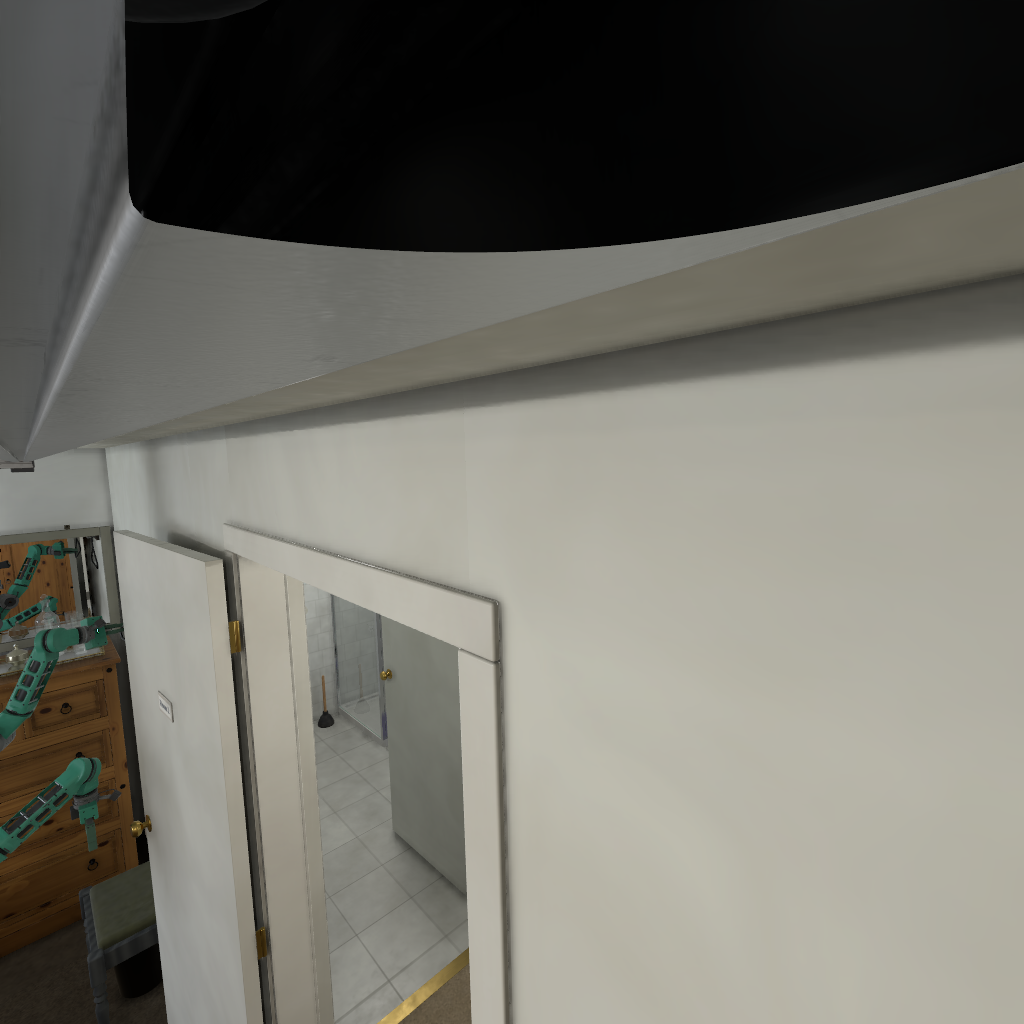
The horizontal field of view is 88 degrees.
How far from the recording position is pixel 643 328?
337mm

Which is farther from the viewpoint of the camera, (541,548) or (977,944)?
(541,548)

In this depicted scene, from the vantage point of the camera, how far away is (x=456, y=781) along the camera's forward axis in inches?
103.88

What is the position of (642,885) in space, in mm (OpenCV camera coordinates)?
(110, 314, 442)

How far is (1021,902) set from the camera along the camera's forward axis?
0.871ft

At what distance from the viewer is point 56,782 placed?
5.662 ft

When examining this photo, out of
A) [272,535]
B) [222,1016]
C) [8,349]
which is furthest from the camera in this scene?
[222,1016]

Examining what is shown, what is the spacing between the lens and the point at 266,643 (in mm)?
1284

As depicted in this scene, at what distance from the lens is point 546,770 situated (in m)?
0.516

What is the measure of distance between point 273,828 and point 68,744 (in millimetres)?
1978

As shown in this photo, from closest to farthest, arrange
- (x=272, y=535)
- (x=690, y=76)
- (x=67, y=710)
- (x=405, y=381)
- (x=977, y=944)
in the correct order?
(x=690, y=76), (x=977, y=944), (x=405, y=381), (x=272, y=535), (x=67, y=710)

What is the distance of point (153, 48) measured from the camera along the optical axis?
0.060m

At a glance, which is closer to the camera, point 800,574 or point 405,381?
point 800,574

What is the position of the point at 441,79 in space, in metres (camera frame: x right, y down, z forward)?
(-0.004, -0.026, 0.032)

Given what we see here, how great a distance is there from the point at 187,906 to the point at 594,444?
199.4cm

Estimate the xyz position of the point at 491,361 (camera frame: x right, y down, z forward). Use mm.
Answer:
(-17, -128, 446)

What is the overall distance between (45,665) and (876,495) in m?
2.417

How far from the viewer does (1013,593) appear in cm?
25.7

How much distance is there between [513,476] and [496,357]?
0.124m

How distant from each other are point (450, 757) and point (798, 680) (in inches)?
103.55

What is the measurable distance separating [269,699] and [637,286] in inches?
53.68

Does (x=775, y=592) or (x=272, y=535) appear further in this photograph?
(x=272, y=535)

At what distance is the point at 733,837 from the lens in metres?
0.377
